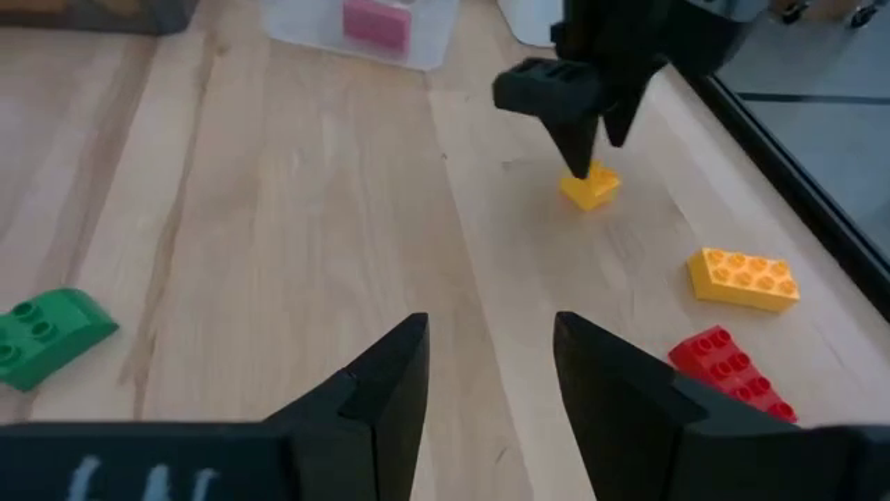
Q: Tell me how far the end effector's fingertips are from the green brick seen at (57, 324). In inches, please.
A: 8.5 in
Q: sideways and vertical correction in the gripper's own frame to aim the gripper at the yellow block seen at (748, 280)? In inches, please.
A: Right by 7.2 in / down by 2.4 in
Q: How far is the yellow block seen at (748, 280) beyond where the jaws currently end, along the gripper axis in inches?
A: 6.7 in
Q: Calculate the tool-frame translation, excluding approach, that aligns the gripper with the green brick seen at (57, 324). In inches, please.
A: Left by 7.5 in / down by 1.9 in
